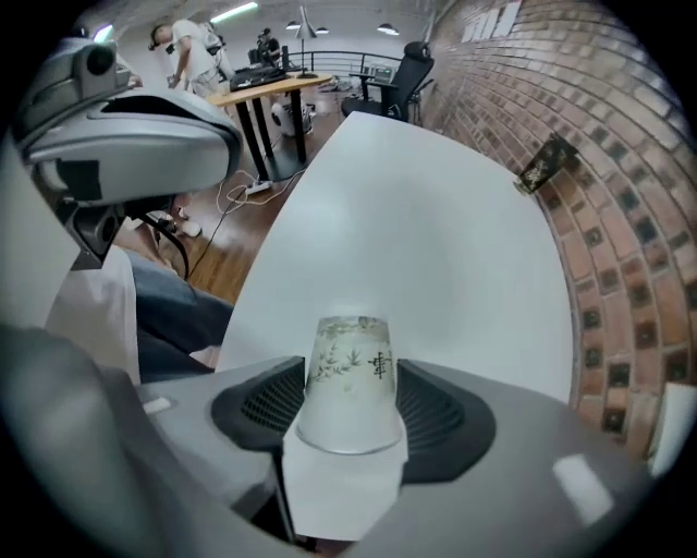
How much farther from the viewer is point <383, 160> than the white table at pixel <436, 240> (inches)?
2.0 in

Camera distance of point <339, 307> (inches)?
6.5 in

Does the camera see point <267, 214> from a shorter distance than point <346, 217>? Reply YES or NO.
NO

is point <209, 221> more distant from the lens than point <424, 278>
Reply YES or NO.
YES

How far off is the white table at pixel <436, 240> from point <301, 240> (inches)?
6.9 in

